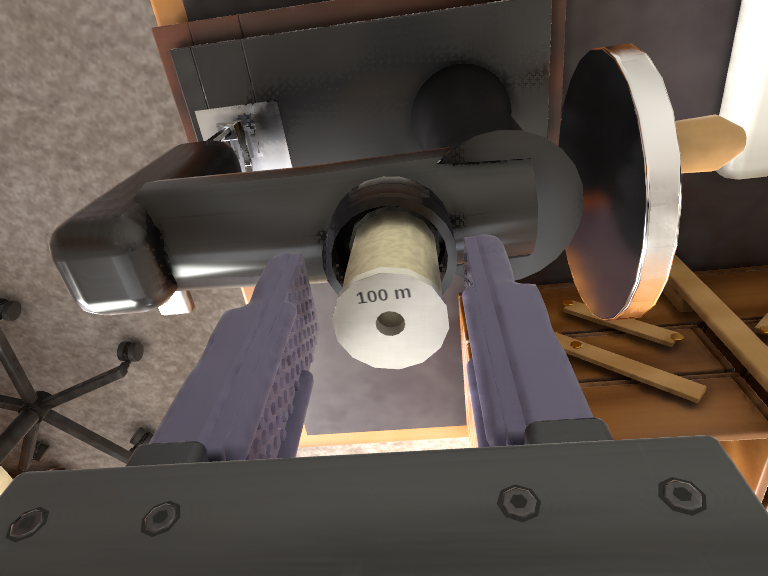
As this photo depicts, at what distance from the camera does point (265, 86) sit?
1.047 ft

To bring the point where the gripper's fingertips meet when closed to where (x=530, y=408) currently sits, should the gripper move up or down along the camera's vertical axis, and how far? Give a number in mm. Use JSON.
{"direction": "down", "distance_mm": 20}

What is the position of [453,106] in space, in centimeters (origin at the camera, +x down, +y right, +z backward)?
(-9.0, 3.4, -25.1)

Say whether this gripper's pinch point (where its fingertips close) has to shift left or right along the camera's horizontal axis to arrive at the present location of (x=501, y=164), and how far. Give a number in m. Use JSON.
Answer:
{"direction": "right", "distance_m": 0.040}

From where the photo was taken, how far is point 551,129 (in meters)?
0.332

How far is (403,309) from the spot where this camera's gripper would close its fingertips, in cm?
2.4

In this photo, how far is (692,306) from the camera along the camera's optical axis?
1.150 ft

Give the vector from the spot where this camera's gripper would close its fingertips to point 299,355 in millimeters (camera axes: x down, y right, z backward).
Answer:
(19, -23, 19)

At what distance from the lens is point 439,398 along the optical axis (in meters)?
0.501

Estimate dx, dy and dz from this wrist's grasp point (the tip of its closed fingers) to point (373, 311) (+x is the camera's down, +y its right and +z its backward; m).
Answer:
(0.007, -0.004, 0.022)

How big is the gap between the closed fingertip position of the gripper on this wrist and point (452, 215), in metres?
0.039

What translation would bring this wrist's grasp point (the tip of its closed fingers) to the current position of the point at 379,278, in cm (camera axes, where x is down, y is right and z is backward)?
(-0.2, -0.2, 2.7)

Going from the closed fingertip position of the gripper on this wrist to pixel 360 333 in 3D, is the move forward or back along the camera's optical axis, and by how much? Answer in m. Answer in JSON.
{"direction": "back", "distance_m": 0.018}

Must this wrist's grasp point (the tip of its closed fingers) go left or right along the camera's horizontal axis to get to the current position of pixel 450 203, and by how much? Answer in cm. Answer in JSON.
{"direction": "right", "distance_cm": 2.2}

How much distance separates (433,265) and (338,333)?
0.033 m

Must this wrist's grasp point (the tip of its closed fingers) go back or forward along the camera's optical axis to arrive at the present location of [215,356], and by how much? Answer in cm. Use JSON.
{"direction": "back", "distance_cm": 4.6}

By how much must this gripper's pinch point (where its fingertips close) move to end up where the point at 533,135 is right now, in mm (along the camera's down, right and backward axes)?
(-51, 50, -18)

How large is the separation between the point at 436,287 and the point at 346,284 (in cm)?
2.4

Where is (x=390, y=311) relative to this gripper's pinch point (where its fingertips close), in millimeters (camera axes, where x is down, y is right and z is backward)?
(7, 1, 17)

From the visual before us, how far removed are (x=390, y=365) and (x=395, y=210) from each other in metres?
0.052
